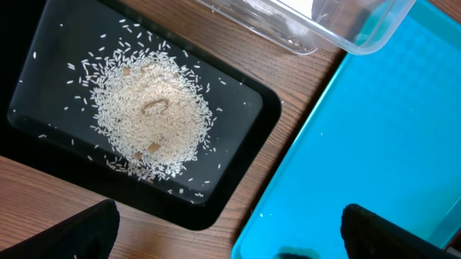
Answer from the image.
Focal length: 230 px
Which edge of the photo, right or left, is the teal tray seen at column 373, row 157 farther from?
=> left
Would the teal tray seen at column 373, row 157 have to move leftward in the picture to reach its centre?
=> yes
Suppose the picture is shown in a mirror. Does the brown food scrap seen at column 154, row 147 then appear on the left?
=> no
